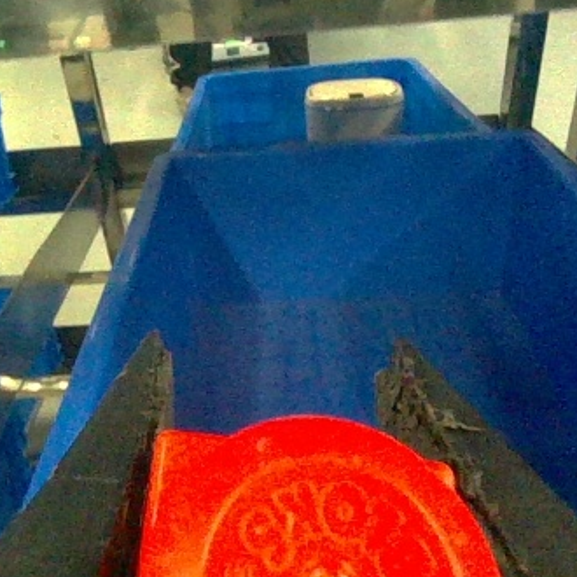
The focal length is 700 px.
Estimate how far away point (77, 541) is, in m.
0.061
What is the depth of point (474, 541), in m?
0.066
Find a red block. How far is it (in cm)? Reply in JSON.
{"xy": [312, 525], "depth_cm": 6.5}
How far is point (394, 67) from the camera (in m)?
1.001
